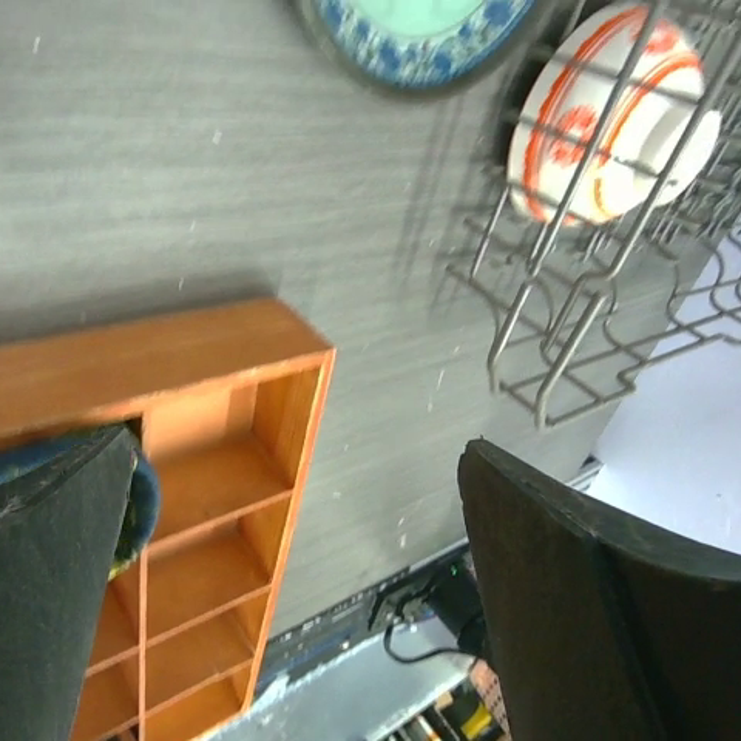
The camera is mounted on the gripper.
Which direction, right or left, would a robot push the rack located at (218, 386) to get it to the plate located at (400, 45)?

right

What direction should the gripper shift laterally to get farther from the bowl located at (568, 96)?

left

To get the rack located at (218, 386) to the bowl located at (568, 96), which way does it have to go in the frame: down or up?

up

